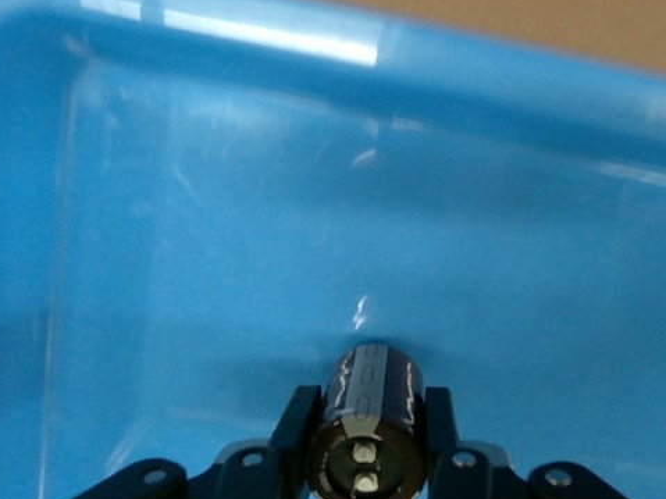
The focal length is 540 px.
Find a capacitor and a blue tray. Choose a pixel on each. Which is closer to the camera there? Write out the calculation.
Capacitor: pixel (367, 451), depth ≈ 13.2 cm
Blue tray: pixel (225, 184), depth ≈ 16.3 cm
Comparison: 13.2 < 16.3
Closer: capacitor
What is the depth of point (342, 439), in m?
0.130
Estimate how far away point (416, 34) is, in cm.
13.2
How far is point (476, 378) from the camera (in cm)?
17.7
